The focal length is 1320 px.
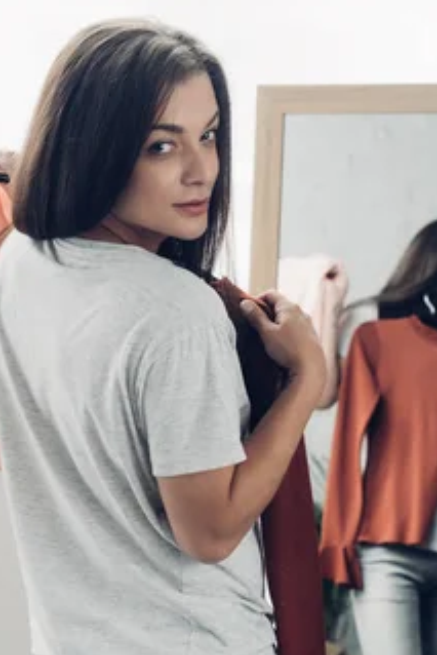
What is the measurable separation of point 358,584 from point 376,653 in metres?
0.13

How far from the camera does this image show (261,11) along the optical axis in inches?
115

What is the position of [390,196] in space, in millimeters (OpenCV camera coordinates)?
(306, -232, 2363)

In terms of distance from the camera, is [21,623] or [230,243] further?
[21,623]

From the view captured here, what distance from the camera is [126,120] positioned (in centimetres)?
126

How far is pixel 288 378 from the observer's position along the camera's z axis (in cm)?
145

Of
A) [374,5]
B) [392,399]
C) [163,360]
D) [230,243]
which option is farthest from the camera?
[374,5]

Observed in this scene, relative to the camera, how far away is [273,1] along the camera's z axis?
2.91m

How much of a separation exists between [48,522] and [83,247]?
10.9 inches

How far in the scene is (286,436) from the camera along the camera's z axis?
4.29 ft

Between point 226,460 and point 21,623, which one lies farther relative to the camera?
point 21,623

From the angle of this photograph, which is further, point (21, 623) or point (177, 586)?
point (21, 623)

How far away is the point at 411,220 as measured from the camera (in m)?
2.35

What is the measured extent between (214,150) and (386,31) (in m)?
1.70

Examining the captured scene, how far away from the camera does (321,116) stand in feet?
7.84

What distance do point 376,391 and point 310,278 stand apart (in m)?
0.24

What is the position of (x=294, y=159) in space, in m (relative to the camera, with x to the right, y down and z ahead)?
(0.14, -0.30, 2.40)

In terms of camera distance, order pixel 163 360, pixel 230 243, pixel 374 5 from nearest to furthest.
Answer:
pixel 163 360 < pixel 230 243 < pixel 374 5

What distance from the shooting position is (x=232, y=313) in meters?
1.46

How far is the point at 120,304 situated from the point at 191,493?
0.19 meters

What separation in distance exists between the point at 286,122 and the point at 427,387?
541 mm

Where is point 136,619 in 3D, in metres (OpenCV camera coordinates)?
(-0.08, 0.28, 1.26)

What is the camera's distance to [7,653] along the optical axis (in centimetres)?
261
